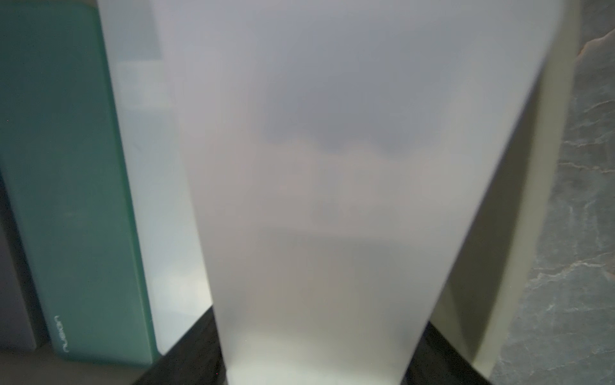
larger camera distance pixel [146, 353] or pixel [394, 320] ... Pixel [146, 353].
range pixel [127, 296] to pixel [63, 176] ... 0.071 m.
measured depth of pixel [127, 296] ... 0.129 m.
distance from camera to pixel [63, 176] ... 0.107 m.
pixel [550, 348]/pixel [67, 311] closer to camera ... Pixel [67, 311].
